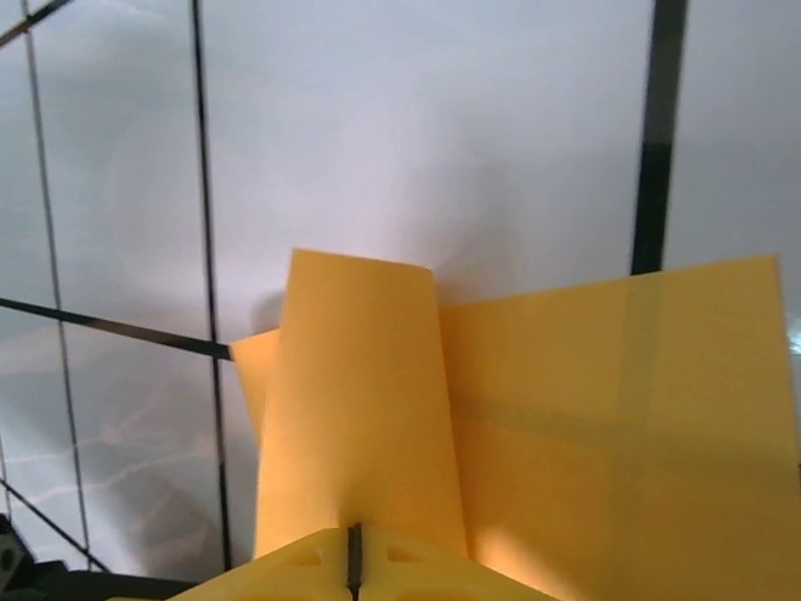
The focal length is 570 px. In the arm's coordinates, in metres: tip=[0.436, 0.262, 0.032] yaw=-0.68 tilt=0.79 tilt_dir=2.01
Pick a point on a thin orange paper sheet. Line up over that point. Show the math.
Thin orange paper sheet: at (625, 429)
Going straight down, the gripper lands at: (424, 519)
Offset right in the image ≈ 0.035 m
Offset up in the image ≈ 0.024 m
Image right, in the arm's axes = (cos(yaw), sin(yaw)) = (cos(-0.68), sin(-0.68)) = (0.778, -0.629)
Image up, in the arm's axes = (-sin(yaw), cos(yaw)) = (0.629, 0.778)
Move = offset right · image right + offset up · image up = 0.035 · (0.778, -0.629) + 0.024 · (0.629, 0.778) = (0.042, -0.003) m
Goal = tip + move = (0.436, 0.262) + (0.042, -0.003) = (0.478, 0.259) m
Distance to move = √(0.042² + (-0.003)²) = 0.042 m
Lined up to begin with (within 0.02 m)? 0.042 ≥ 0.02, so no
